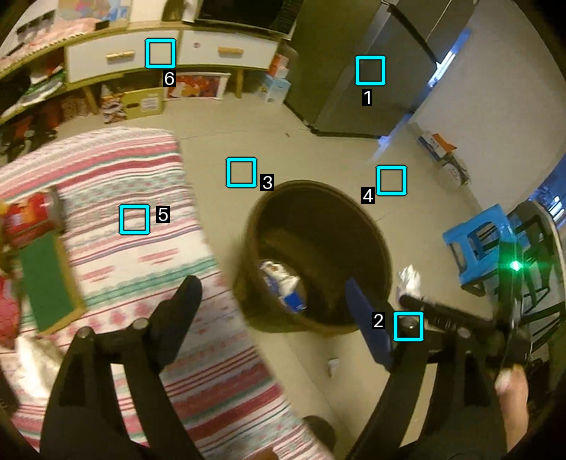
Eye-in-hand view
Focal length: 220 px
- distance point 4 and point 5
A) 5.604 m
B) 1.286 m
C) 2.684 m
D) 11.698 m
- B
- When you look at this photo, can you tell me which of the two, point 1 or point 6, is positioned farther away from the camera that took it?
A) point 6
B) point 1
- B
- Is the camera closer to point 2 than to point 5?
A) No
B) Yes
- B
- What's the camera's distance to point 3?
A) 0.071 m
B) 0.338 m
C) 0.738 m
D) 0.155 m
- C
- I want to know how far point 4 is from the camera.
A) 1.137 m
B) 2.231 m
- A
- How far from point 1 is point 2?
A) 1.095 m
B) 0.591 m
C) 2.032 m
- A
